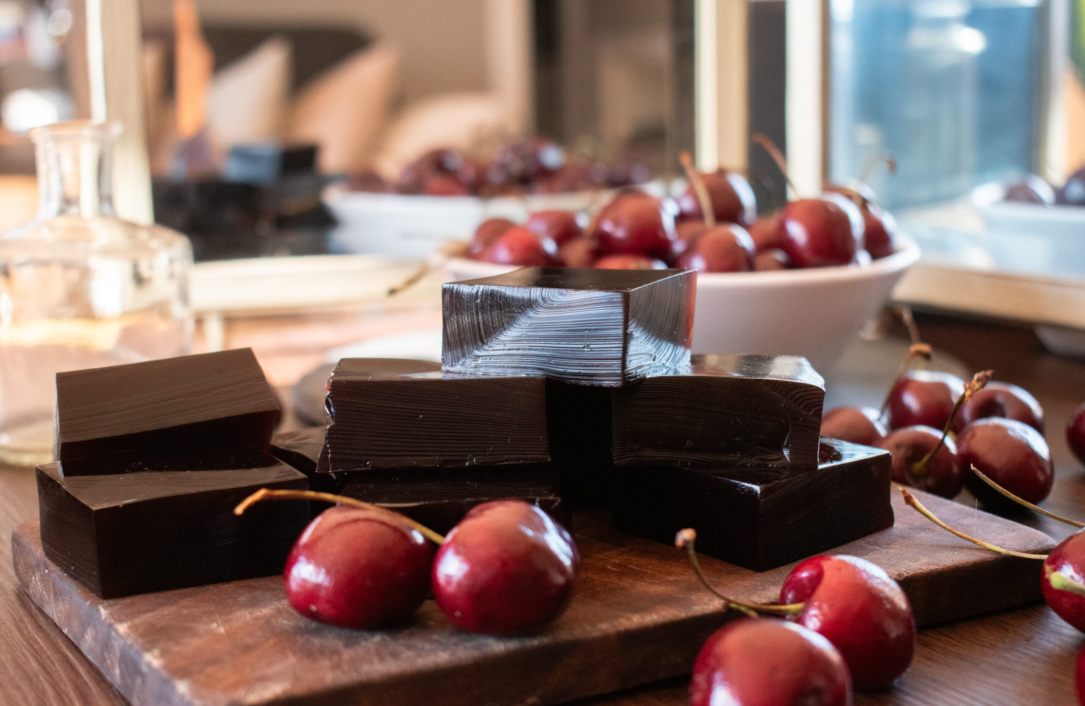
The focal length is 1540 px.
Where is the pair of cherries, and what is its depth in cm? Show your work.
Location: (421, 561)
Edge pixels: (239, 509), (577, 574)
Span in the image = sqrt((577 - 239)^2 + (574 - 509)^2) = 344 px
Real span ≈ 6.2 cm
Distance = focal length * real span / span in the image = 1540 * 6.2 / 344 = 27.8 cm
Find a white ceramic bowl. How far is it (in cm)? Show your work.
Location: (775, 305)
Edge pixels: (446, 279), (876, 308)
Span in the image = sqrt((876 - 446)^2 + (308 - 279)^2) = 431 px
Real span ≈ 12.1 cm
Distance = focal length * real span / span in the image = 1540 * 12.1 / 431 = 43.2 cm
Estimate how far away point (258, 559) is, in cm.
30.8
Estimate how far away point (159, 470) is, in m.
0.313
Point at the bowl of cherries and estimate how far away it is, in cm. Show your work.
Location: (730, 259)
Edge pixels: (447, 246), (899, 276)
Span in the image = sqrt((899 - 447)^2 + (276 - 246)^2) = 453 px
Real span ≈ 13.1 cm
Distance = focal length * real span / span in the image = 1540 * 13.1 / 453 = 44.5 cm
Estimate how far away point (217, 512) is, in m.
0.302
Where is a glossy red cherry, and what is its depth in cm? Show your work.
Location: (358, 569)
Edge pixels: (283, 571), (429, 567)
Span in the image = sqrt((429 - 283)^2 + (571 - 567)^2) = 146 px
Real span ≈ 2.6 cm
Distance = focal length * real span / span in the image = 1540 * 2.6 / 146 = 27.4 cm
